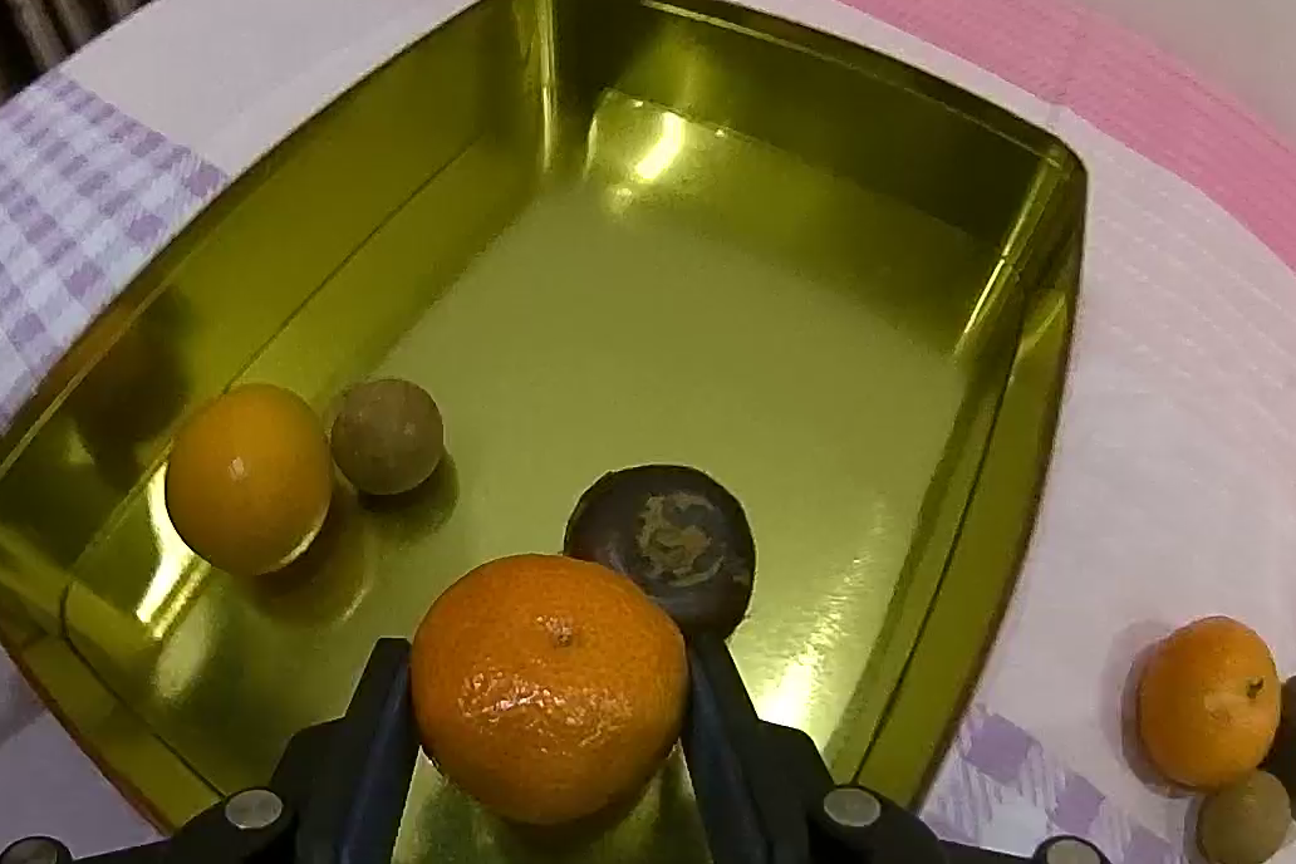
Tell me which is smaller in real life, the tangerine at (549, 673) or the small brown-green round fruit at (388, 423).
the small brown-green round fruit
does moving the tangerine to the shiny gold rectangular metal tray at (626, 220) mean bringing it closer to the camera or farther from the camera?
farther
To bring the dark brown wrinkled round fruit at (661, 525) to the small brown-green round fruit at (388, 423), is the motion to the right or to the left in the image?
left
Quick one: is the tangerine closer to the lens than the small brown-green round fruit at (388, 423), or farther?
closer
Reply with right or left: which side of the small brown-green round fruit at (388, 423) is the shiny gold rectangular metal tray at (626, 220) on in the image?
right
Does sliding the dark brown wrinkled round fruit at (661, 525) across to the shiny gold rectangular metal tray at (626, 220) bring it closer to the camera or take it farther from the camera?
farther
Which direction in the image, down or up, should the tangerine be moved toward the dark brown wrinkled round fruit at (661, 525)?
up
